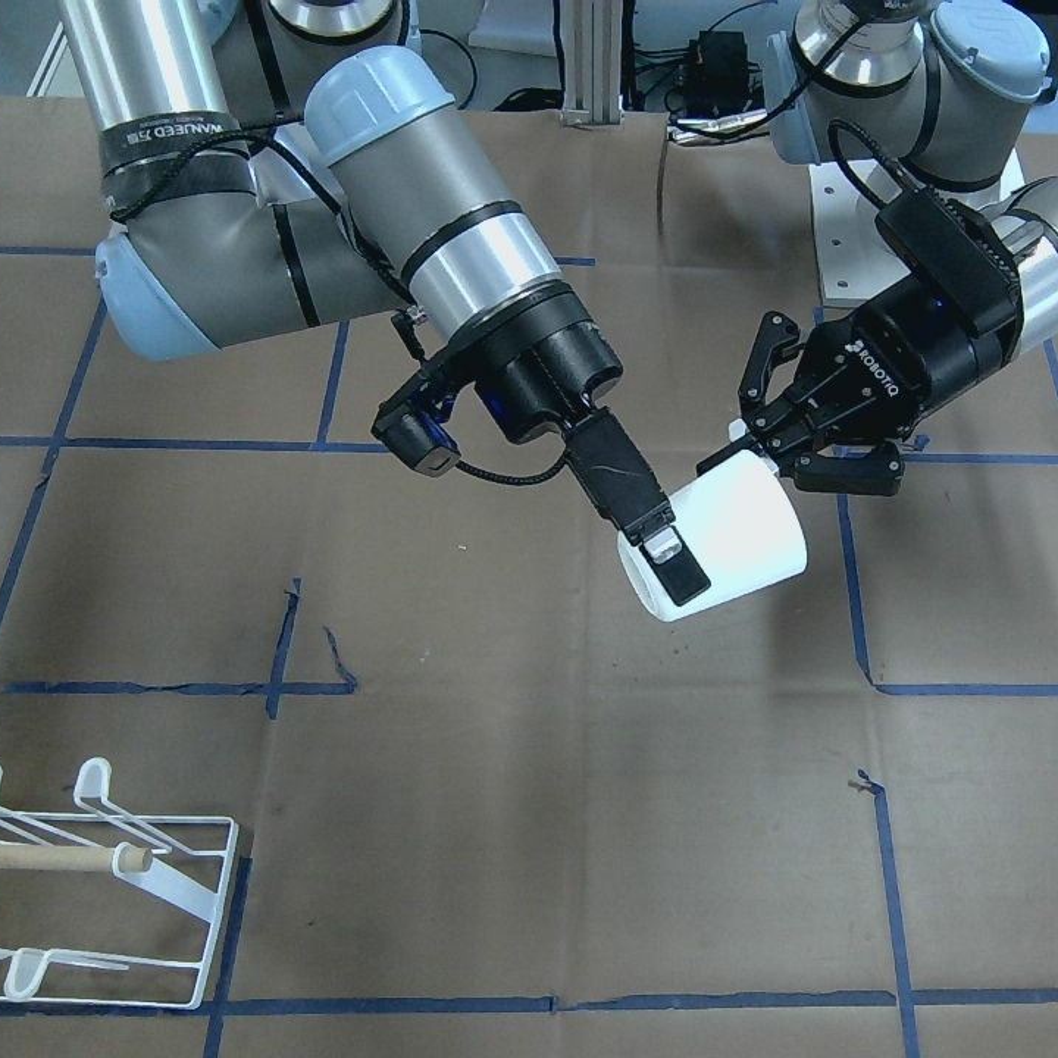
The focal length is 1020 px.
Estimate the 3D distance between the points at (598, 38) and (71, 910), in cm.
95.4
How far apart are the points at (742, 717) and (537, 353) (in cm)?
42.2
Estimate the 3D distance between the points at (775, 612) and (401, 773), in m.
0.34
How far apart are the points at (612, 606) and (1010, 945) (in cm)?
41.2
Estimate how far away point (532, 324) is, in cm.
52.4
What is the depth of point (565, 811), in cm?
80.0
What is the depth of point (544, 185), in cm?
114.8
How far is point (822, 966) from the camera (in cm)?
75.3
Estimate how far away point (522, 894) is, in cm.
77.0
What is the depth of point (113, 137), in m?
0.58
